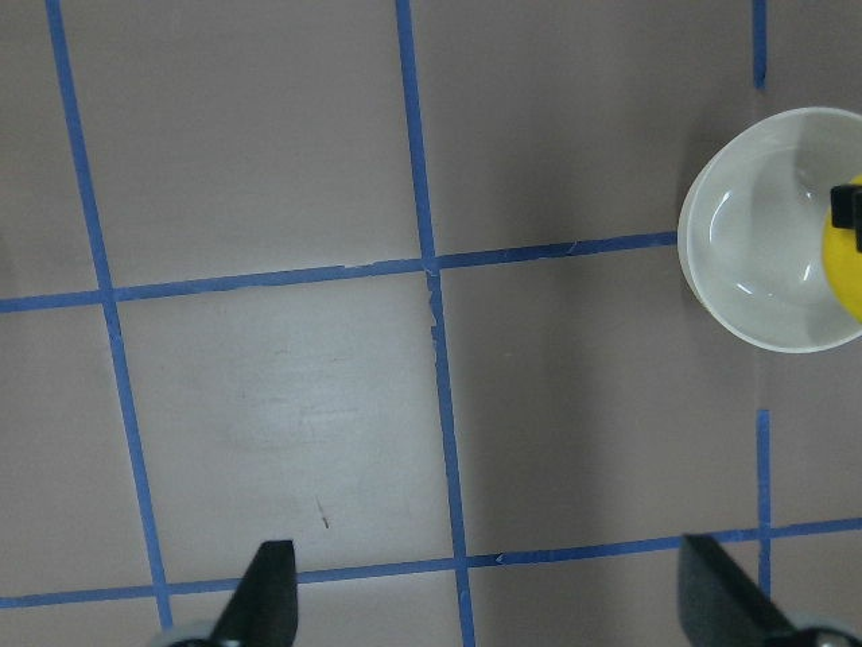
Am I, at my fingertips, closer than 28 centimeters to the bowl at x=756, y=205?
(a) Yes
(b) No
(b)
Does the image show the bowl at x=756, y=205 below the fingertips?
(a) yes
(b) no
(b)
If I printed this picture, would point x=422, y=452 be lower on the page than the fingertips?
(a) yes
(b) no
(b)
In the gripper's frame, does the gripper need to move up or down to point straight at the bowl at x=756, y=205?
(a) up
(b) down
(a)
